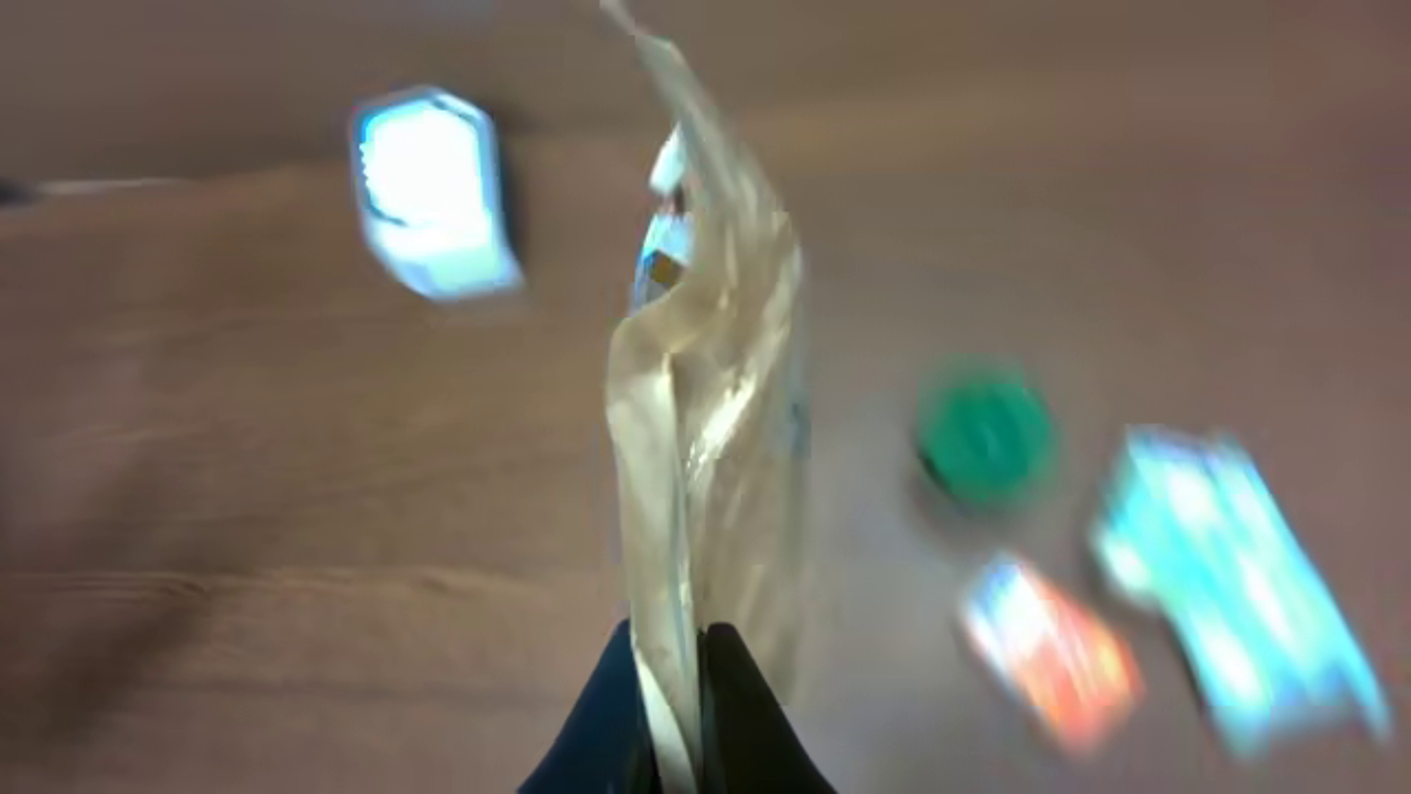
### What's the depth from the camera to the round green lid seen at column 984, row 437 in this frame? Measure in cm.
Somewhere near 35.4 cm.

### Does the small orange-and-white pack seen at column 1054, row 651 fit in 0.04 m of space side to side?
no

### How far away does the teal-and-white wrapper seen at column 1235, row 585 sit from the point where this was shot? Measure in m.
It's about 0.372 m away.

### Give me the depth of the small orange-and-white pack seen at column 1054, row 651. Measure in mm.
That's 385 mm.

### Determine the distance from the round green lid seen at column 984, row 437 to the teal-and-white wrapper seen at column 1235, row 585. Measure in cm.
16.3 cm

